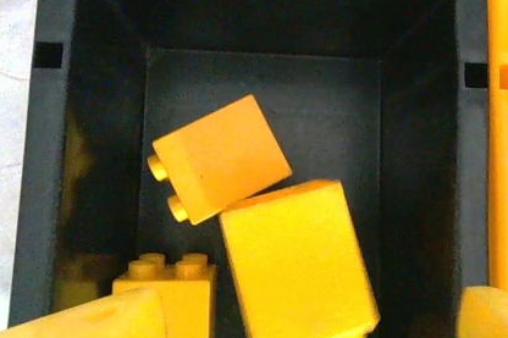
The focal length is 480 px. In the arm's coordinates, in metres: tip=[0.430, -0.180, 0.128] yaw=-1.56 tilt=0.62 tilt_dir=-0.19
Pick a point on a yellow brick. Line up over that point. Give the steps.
Yellow brick: pixel (294, 255)
Going straight down, the gripper lands at: (285, 274)
Gap right in the image ≈ 0.003 m
Gap up in the image ≈ 0.005 m
Image right, in the arm's axes = (cos(yaw), sin(yaw)) = (cos(-1.56), sin(-1.56)) = (0.011, -1.000)
Image up, in the arm's axes = (-sin(yaw), cos(yaw)) = (1.000, 0.011)
Move = gap right × image right + gap up × image up = 0.003 × (0.011, -1.000) + 0.005 × (1.000, 0.011) = (0.005, -0.003) m
New position = tip + move = (0.430, -0.180) + (0.005, -0.003) = (0.435, -0.183) m
Length of the move = √(0.005² + (-0.003)²) = 0.006 m
Lined up to begin with (within 0.02 m)? 0.006 < 0.02, so yes
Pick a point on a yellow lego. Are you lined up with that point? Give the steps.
Yellow lego: pixel (224, 158)
Going straight down, the gripper lands at: (285, 274)
Gap right in the image ≈ -0.020 m
Gap up in the image ≈ 0.036 m
Image right, in the arm's axes = (cos(yaw), sin(yaw)) = (cos(-1.56), sin(-1.56)) = (0.011, -1.000)
Image up, in the arm's axes = (-sin(yaw), cos(yaw)) = (1.000, 0.011)
Move = gap right × image right + gap up × image up = -0.020 × (0.011, -1.000) + 0.036 × (1.000, 0.011) = (0.036, 0.020) m
New position = tip + move = (0.430, -0.180) + (0.036, 0.020) = (0.466, -0.160) m
Length of the move = √(0.036² + 0.020²) = 0.041 m
Lined up (within 0.02 m)? 0.041 ≥ 0.02, so no
